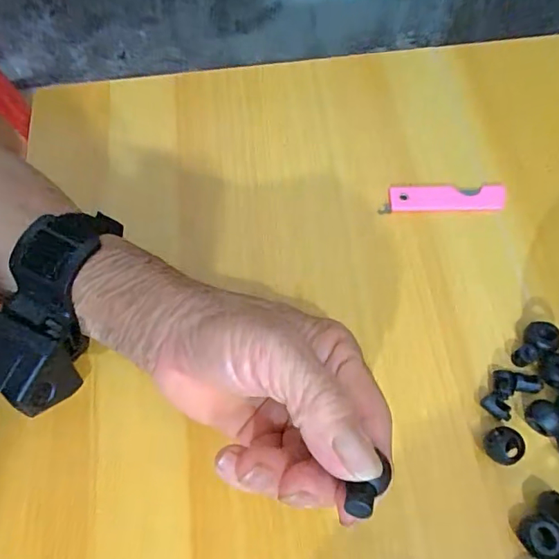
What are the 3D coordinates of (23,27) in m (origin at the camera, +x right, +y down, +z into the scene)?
(-0.507, -0.499, 0.951)

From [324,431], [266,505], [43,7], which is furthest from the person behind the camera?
[43,7]

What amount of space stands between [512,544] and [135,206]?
0.28 meters

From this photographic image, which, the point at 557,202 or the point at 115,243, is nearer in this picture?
the point at 115,243

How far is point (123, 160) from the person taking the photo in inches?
12.94

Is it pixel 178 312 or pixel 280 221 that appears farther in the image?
pixel 280 221

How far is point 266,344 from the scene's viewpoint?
7.06 inches

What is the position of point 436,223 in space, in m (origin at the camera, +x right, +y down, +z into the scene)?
(0.097, -0.034, 0.296)

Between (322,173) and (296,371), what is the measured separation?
0.594ft

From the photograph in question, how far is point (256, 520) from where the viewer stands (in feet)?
0.75

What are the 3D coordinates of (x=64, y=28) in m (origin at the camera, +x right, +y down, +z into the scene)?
(-0.430, -0.502, 0.961)

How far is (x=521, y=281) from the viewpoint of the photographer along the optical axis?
0.28 metres

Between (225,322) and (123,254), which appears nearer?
(225,322)

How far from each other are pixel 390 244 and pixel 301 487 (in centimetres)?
16.6

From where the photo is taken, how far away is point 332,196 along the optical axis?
1.031 feet

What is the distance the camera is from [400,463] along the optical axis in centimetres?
24.1

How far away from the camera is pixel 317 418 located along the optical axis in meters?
0.17

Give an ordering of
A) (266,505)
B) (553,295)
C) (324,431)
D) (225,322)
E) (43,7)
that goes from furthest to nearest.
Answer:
(43,7) → (553,295) → (266,505) → (225,322) → (324,431)

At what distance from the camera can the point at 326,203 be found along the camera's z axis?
12.28 inches

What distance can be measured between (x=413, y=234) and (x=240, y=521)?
0.19m

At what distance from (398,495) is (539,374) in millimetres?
96

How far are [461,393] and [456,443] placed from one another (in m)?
0.03

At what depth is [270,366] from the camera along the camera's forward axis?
0.18 metres
